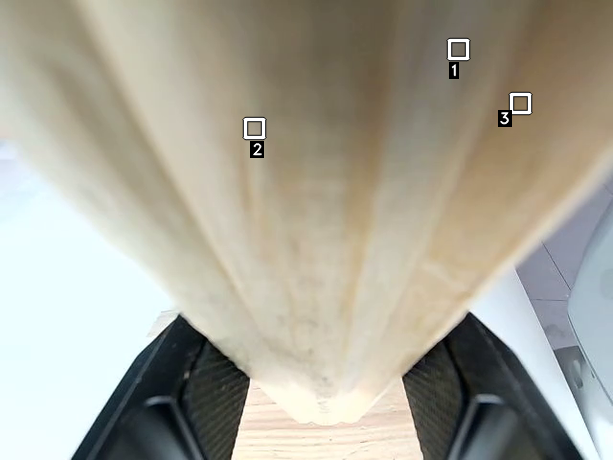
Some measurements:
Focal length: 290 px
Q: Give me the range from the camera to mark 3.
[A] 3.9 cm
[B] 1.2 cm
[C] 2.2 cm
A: A
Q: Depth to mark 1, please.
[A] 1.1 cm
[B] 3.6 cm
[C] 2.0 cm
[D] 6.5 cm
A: B
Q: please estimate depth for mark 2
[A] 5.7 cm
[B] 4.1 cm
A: B
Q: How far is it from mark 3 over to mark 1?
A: 1.2 cm
